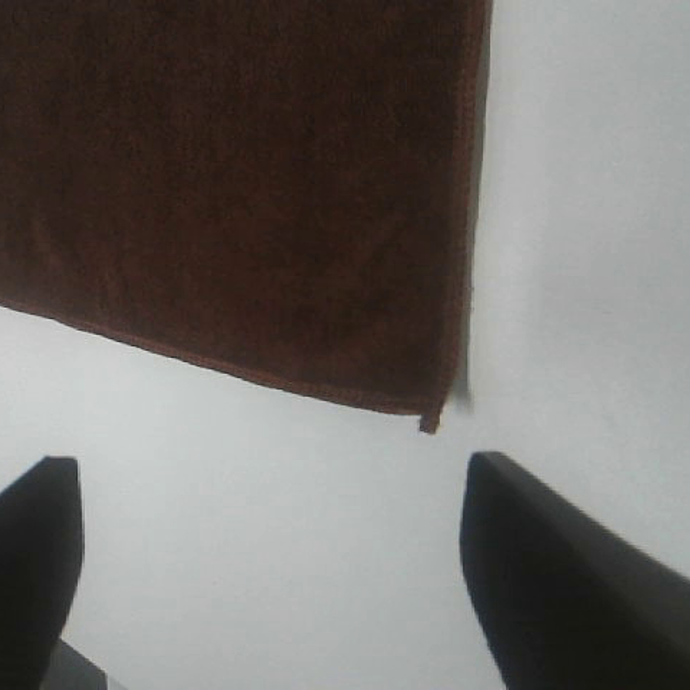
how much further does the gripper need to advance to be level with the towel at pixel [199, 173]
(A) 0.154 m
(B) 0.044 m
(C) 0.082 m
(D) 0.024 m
A
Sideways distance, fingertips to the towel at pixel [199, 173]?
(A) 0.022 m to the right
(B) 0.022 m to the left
B
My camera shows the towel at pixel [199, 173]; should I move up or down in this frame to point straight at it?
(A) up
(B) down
A
